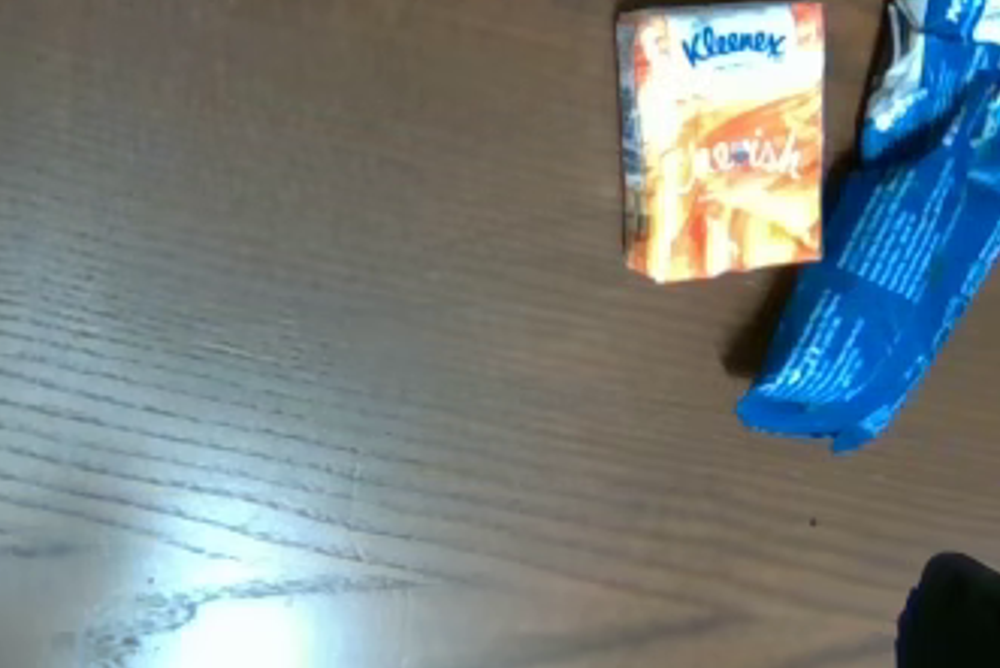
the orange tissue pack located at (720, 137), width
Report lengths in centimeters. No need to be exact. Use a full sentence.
To fit around the orange tissue pack located at (720, 137), the fingers should spread 6 cm.
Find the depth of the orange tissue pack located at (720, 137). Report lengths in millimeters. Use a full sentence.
The orange tissue pack located at (720, 137) sits 265 mm from the camera.
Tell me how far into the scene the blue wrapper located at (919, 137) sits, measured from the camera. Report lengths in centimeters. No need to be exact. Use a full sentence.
The estimated depth of the blue wrapper located at (919, 137) from the camera is 29 cm.
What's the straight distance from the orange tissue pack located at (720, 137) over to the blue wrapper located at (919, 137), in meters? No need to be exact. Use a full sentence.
A straight line from the orange tissue pack located at (720, 137) to the blue wrapper located at (919, 137) would be 0.07 m long.
